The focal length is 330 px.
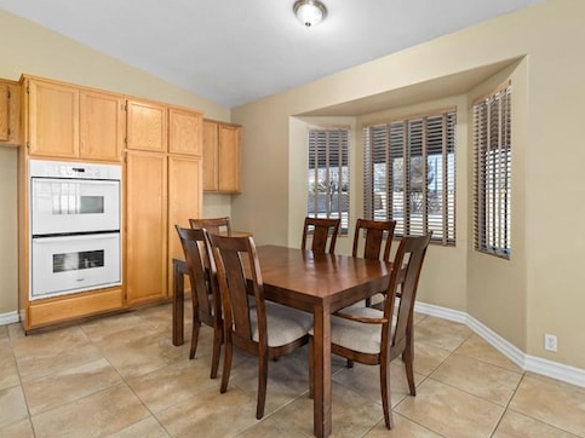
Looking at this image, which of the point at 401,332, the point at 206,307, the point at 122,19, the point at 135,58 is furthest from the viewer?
the point at 135,58

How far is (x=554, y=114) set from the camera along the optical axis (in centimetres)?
215

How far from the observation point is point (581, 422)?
5.80ft

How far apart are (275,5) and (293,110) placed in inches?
58.0

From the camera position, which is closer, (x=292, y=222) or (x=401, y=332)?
(x=401, y=332)

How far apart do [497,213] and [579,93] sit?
105 cm

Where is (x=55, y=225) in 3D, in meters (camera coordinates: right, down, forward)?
(-2.18, 0.05, 3.18)

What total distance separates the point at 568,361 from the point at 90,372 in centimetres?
338

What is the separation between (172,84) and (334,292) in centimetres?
395

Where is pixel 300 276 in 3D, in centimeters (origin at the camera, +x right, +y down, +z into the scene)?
(6, 36, 208)

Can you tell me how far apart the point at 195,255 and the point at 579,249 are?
264cm

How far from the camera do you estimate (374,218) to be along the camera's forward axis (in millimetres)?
3930

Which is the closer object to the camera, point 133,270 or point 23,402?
point 23,402

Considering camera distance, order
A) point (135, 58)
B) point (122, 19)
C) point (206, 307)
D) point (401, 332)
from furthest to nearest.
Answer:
point (135, 58), point (122, 19), point (206, 307), point (401, 332)

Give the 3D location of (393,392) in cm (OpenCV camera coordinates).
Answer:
(66, 113, 214)

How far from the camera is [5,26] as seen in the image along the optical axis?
3.31 meters

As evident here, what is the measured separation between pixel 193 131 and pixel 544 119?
3532mm

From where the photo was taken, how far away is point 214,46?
349cm

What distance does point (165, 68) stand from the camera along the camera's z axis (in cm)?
408

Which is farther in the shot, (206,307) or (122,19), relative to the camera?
(122,19)

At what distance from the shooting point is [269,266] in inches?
93.7

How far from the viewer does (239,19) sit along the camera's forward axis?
118 inches

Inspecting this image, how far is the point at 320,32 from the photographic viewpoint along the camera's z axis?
9.71 ft
